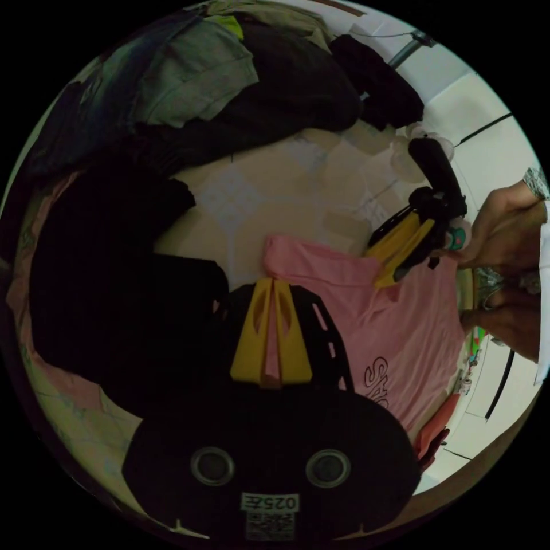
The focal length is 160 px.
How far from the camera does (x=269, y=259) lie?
0.277m
